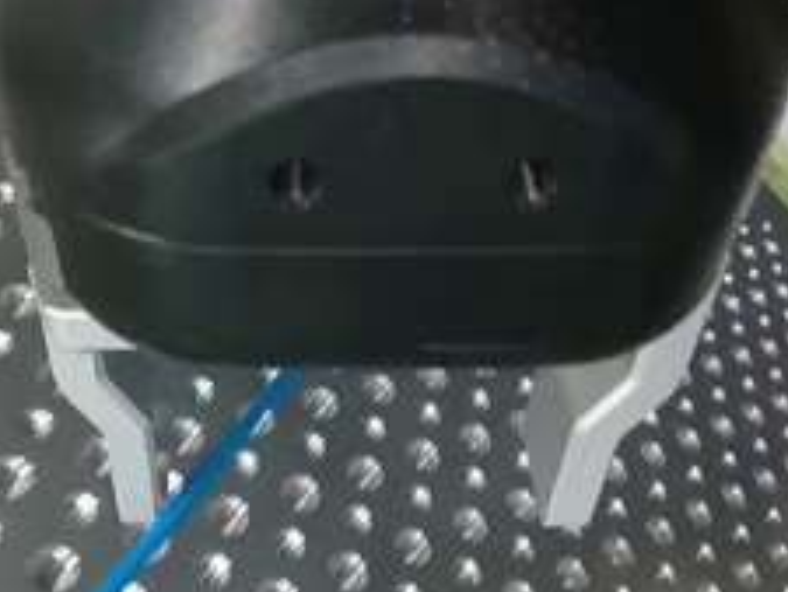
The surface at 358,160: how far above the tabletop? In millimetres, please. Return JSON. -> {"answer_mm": 123}
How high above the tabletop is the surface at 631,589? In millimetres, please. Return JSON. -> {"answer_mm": 0}
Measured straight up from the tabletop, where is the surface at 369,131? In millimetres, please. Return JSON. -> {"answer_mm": 126}
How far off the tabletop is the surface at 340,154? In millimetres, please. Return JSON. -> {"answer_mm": 123}
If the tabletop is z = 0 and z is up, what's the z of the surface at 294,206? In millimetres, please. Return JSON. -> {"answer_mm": 118}
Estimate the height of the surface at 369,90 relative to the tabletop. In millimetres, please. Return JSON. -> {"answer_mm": 128}
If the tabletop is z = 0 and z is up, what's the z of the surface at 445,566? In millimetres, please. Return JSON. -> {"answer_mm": 0}
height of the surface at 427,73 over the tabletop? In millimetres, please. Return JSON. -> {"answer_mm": 131}
